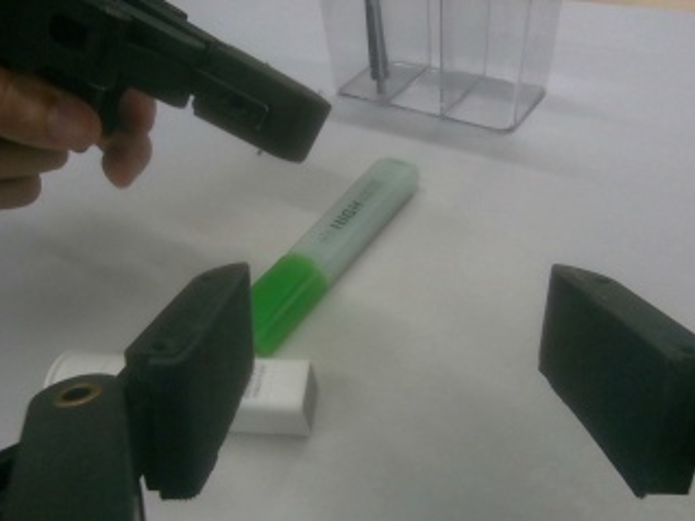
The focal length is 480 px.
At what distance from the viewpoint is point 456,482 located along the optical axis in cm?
14.3

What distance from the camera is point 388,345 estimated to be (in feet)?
0.59

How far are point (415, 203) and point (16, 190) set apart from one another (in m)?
0.17

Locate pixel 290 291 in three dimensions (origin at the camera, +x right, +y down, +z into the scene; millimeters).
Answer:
(-22, 12, 189)

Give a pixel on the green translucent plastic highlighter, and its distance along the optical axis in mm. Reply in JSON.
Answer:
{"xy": [334, 247], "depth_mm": 203}

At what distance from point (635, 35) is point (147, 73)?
1.113 ft

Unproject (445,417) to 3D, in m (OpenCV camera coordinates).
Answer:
(0.033, 0.052, 0.157)

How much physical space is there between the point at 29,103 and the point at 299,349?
11.9 cm

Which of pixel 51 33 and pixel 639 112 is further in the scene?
pixel 639 112

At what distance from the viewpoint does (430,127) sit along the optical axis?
0.922 ft

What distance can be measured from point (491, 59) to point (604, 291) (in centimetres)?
19.3

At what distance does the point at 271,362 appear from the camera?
0.16 metres

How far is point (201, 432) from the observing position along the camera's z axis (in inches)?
2.79

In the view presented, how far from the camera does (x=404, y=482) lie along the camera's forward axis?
14.5 centimetres

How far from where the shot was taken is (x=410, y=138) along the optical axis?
277 millimetres

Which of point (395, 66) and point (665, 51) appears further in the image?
point (665, 51)

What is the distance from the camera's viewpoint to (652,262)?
19.0cm
